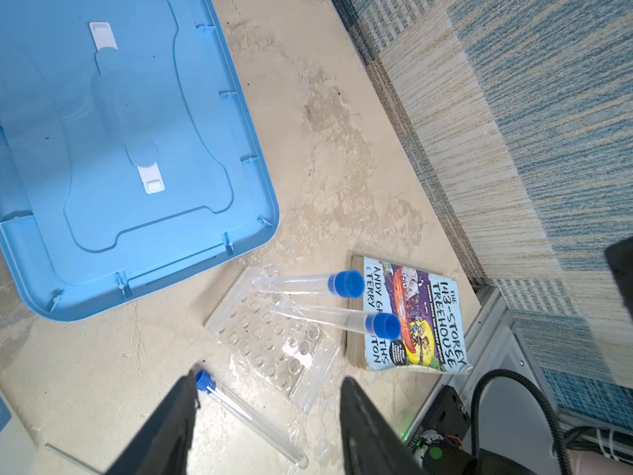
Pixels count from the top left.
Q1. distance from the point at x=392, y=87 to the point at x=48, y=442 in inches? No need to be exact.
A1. Roughly 24 inches.

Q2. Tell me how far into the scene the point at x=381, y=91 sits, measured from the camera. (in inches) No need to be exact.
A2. Close to 21 inches.

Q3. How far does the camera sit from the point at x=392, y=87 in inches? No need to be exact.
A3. Estimated at 20 inches.

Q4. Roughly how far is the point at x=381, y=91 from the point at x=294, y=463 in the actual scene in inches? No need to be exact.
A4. It comes to 21 inches.

